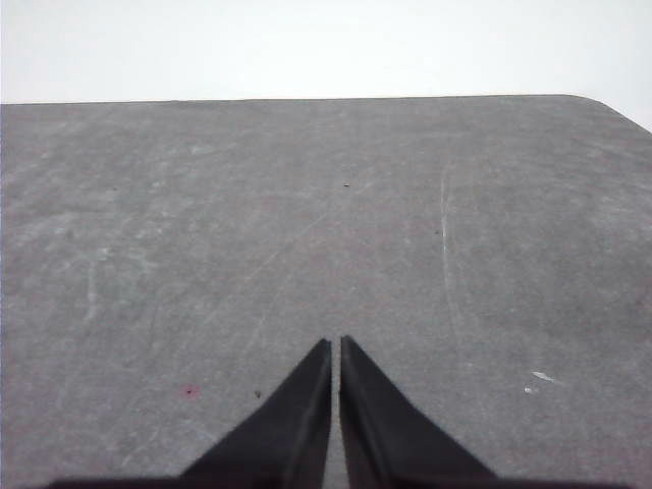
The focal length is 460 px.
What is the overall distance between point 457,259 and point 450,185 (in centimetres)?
12.5

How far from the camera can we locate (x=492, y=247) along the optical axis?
0.364m

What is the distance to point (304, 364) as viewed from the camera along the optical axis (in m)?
0.107

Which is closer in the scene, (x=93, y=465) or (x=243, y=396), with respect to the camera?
(x=93, y=465)

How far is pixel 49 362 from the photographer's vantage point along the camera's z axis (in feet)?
0.881

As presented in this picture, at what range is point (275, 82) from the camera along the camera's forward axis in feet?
2.220

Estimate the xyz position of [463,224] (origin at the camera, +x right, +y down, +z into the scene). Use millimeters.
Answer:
(109, -16, 392)

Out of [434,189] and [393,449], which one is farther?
[434,189]

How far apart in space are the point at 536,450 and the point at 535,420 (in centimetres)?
1.8

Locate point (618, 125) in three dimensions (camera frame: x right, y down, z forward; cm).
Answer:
(36.2, -15.0, 59.1)

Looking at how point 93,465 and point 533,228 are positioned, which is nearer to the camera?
point 93,465

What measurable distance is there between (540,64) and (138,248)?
60.8 cm

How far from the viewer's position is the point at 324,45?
2.139 feet

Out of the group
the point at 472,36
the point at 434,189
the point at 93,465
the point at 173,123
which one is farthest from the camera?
the point at 472,36

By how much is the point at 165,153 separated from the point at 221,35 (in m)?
0.222

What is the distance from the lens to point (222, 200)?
1.418 feet

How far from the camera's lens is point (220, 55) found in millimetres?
655

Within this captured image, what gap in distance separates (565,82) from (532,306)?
518 mm

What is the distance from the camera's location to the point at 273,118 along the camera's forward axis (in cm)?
62.3

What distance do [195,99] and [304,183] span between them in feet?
1.072

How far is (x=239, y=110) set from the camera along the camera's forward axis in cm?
65.4

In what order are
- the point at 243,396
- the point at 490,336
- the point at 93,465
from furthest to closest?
1. the point at 490,336
2. the point at 243,396
3. the point at 93,465

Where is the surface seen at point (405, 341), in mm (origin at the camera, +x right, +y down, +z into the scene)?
(43, 60, 281)
